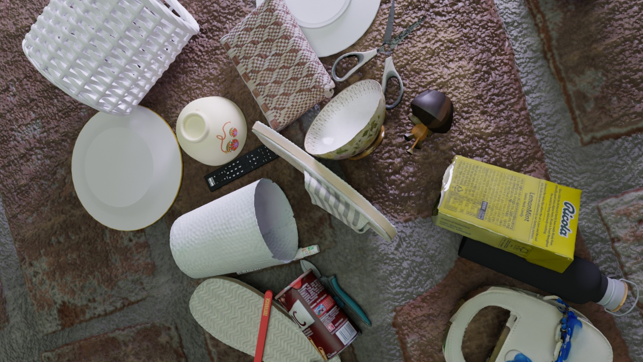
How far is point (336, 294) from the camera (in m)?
0.723
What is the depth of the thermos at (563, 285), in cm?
63.6
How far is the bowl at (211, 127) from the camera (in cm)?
75.1
